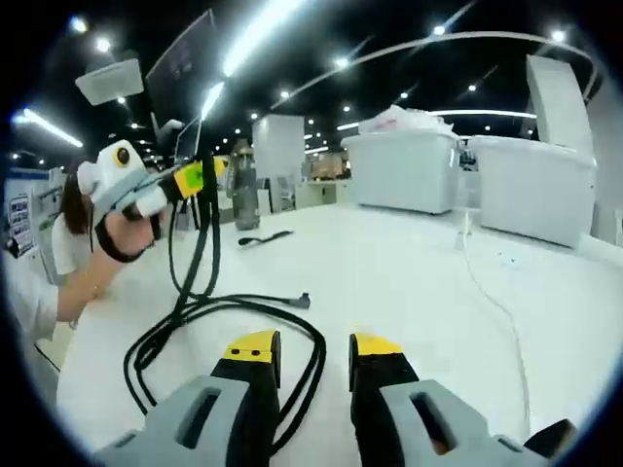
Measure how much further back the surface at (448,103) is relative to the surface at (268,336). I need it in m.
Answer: Approximately 3.21 meters
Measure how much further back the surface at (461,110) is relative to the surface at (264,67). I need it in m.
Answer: Approximately 0.66 meters
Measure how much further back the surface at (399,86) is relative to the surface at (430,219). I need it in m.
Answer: Approximately 2.62 meters
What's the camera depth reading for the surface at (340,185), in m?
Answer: Approximately 3.37 meters
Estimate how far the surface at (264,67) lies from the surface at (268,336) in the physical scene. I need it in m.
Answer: Approximately 3.94 meters
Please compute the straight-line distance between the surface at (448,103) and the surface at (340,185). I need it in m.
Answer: Approximately 3.34 meters
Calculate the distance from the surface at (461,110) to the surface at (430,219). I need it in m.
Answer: Approximately 4.82 meters
